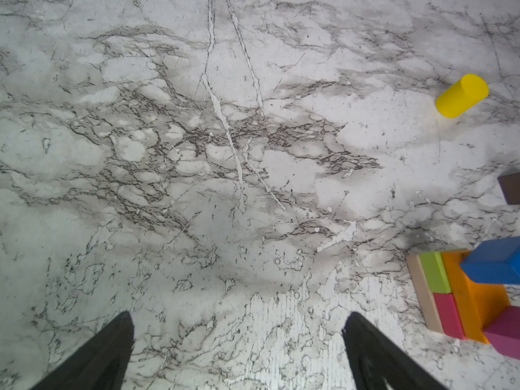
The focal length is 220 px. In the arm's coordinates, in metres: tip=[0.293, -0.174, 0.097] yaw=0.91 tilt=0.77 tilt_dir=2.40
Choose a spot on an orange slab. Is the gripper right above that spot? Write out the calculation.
Orange slab: pixel (481, 301)
Where the gripper would land: (227, 300)
Offset right in the picture ≈ 0.177 m
Offset up in the picture ≈ 0.002 m
Picture right, in the arm's axes = (cos(yaw), sin(yaw)) = (cos(0.91), sin(0.91)) = (0.614, 0.790)
Picture up, in the arm's axes = (-sin(yaw), cos(yaw)) = (-0.790, 0.614)
Move = offset right × picture right + offset up × picture up = 0.177 × (0.614, 0.790) + 0.002 × (-0.790, 0.614) = (0.107, 0.141) m
New position = tip + move = (0.293, -0.174) + (0.107, 0.141) = (0.400, -0.033) m
Length of the move = √(0.107² + 0.141²) = 0.177 m
Lined up (within 0.02 m)? 0.177 ≥ 0.02, so no
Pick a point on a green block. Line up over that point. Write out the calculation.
Green block: pixel (431, 260)
Where the gripper would land: (227, 300)
Offset right in the picture ≈ 0.165 m
Offset up in the picture ≈ 0.028 m
Picture right, in the arm's axes = (cos(yaw), sin(yaw)) = (cos(0.91), sin(0.91)) = (0.614, 0.790)
Picture up, in the arm's axes = (-sin(yaw), cos(yaw)) = (-0.790, 0.614)
Move = offset right × picture right + offset up × picture up = 0.165 × (0.614, 0.790) + 0.028 × (-0.790, 0.614) = (0.079, 0.148) m
New position = tip + move = (0.293, -0.174) + (0.079, 0.148) = (0.372, -0.026) m
Length of the move = √(0.079² + 0.148²) = 0.168 m
Already lined up (within 0.02 m)? 0.168 ≥ 0.02, so no
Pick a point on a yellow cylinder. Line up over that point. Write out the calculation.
Yellow cylinder: pixel (470, 90)
Where the gripper would land: (227, 300)
Offset right in the picture ≈ 0.248 m
Offset up in the picture ≈ 0.191 m
Picture right, in the arm's axes = (cos(yaw), sin(yaw)) = (cos(0.91), sin(0.91)) = (0.614, 0.790)
Picture up, in the arm's axes = (-sin(yaw), cos(yaw)) = (-0.790, 0.614)
Move = offset right × picture right + offset up × picture up = 0.248 × (0.614, 0.790) + 0.191 × (-0.790, 0.614) = (0.001, 0.313) m
New position = tip + move = (0.293, -0.174) + (0.001, 0.313) = (0.294, 0.139) m
Length of the move = √(0.001² + 0.313²) = 0.313 m
Already lined up (within 0.02 m)? 0.313 ≥ 0.02, so no
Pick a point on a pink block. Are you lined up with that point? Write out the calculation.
Pink block: pixel (444, 299)
Where the gripper would land: (227, 300)
Offset right in the picture ≈ 0.169 m
Offset up in the picture ≈ 0.001 m
Picture right, in the arm's axes = (cos(yaw), sin(yaw)) = (cos(0.91), sin(0.91)) = (0.614, 0.790)
Picture up, in the arm's axes = (-sin(yaw), cos(yaw)) = (-0.790, 0.614)
Move = offset right × picture right + offset up × picture up = 0.169 × (0.614, 0.790) + 0.001 × (-0.790, 0.614) = (0.103, 0.134) m
New position = tip + move = (0.293, -0.174) + (0.103, 0.134) = (0.396, -0.040) m
Length of the move = √(0.103² + 0.134²) = 0.169 m
Lined up (within 0.02 m)? 0.169 ≥ 0.02, so no
